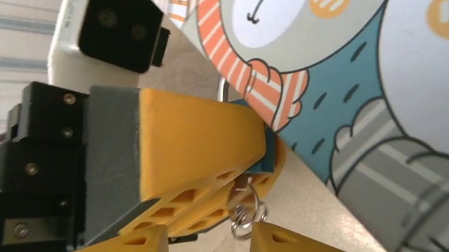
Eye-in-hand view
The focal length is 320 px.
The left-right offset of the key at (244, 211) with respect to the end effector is 1.2cm right.
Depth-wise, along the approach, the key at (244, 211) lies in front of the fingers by 1.6cm.
